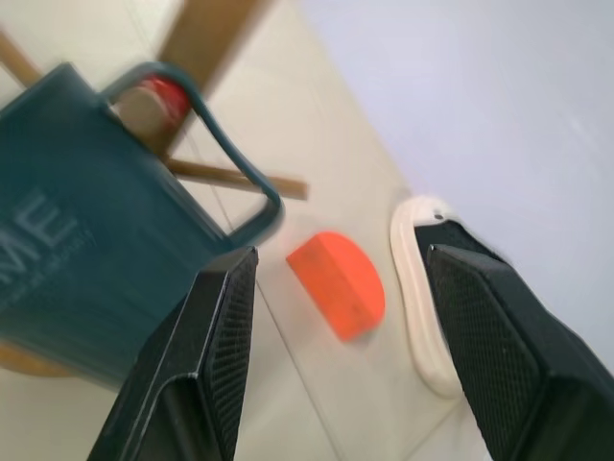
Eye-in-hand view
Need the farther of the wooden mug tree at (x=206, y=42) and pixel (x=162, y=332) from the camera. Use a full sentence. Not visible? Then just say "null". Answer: Between the wooden mug tree at (x=206, y=42) and pixel (x=162, y=332), the one lying at greater depth is the wooden mug tree at (x=206, y=42).
